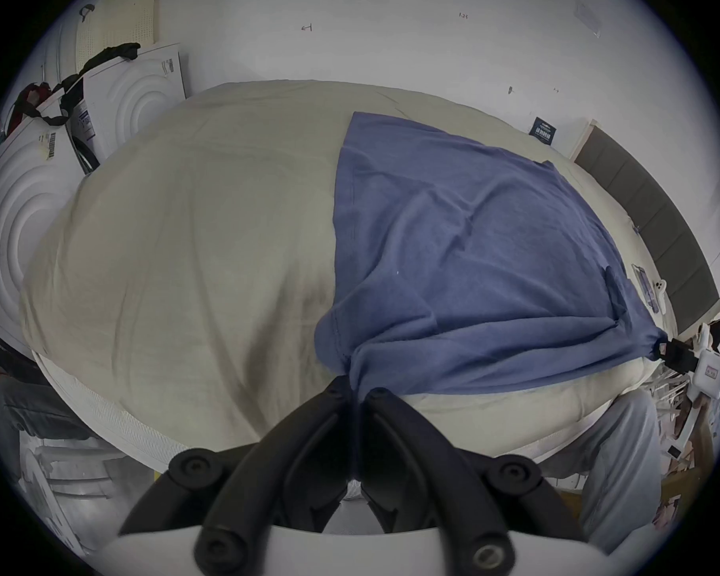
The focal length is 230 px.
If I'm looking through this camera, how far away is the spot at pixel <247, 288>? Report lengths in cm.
15.8 centimetres
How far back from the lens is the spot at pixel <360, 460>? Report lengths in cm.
8.3 centimetres
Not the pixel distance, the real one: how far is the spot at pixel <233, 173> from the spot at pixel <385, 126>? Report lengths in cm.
26.0 centimetres
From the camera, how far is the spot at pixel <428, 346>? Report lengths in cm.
14.3 centimetres
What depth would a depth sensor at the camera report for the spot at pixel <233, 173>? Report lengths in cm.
22.4 centimetres
